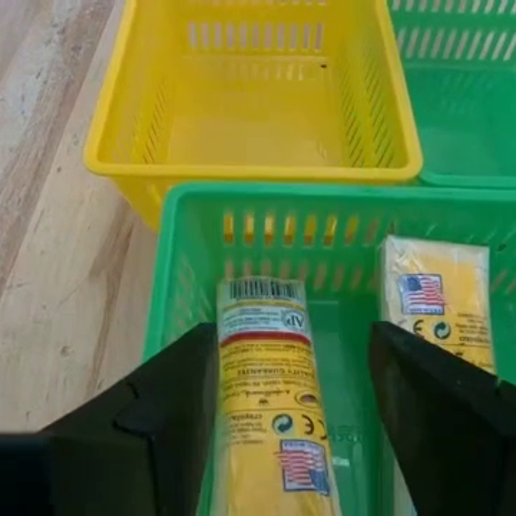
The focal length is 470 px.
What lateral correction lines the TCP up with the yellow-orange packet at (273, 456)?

Left by 0.3 cm.

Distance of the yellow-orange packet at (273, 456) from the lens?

12.3 cm.

